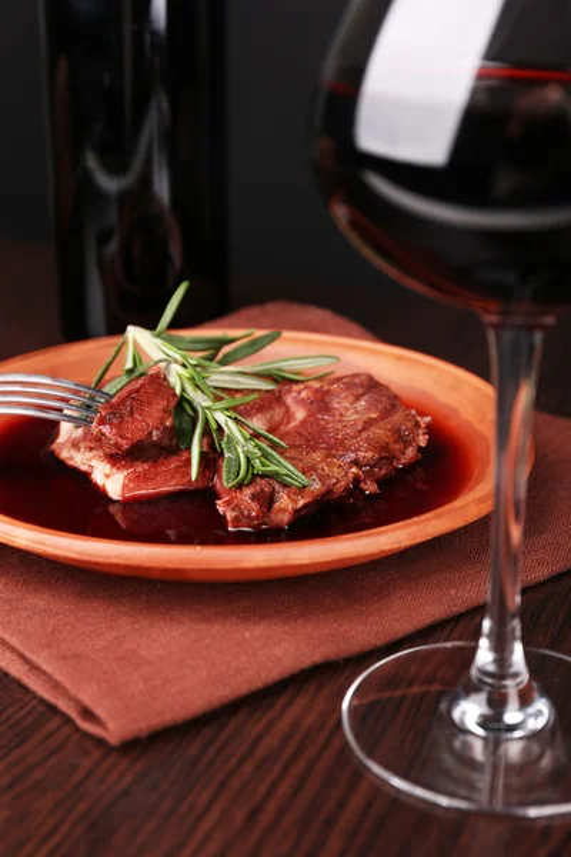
Input: What is the distance between the camera and the rosemary leaf seen at (287,364) (centimetres)? A rough figure will do.
Output: 62
Input: what depth is the rosemary sprig seen at (207,397) at
Report lengths in centimetres. A rough figure will do.
Output: 58
Input: how far the grilled steak seen at (294,413) from the rosemary sprig seen at (207,397)
Report lengths in centimetres. A rough figure will do.
Output: 3
Input: How far does the camera sit from the grilled steak seen at (294,413) (centimetres)? A rough figure will do.
Output: 59
Input: Estimate the camera's range to the wine glass stem seen at (500,624). Report lengths in centimetres. A rough figure will do.
Output: 46
Input: camera to the spot at (244,452) distance pls
Report lengths in centimetres. A rough figure will do.
Output: 54
